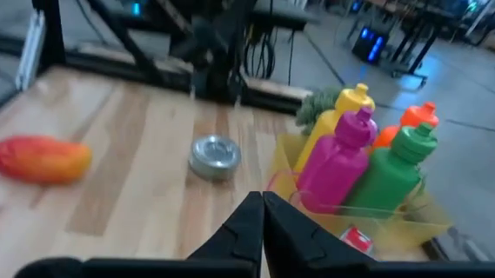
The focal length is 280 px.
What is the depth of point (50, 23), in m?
0.57
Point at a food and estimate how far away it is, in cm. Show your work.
Position in the image: (40, 159)
Endpoints: (40, 135), (40, 184)
Apparent size = 184 − 135 = 49 px
Actual size ≈ 6.4 cm
Distance from the camera = focal length × actual size ÷ apparent size = 280 × 6.4 ÷ 49 = 36.6 cm
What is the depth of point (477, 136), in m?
3.28
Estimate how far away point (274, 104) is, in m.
0.70
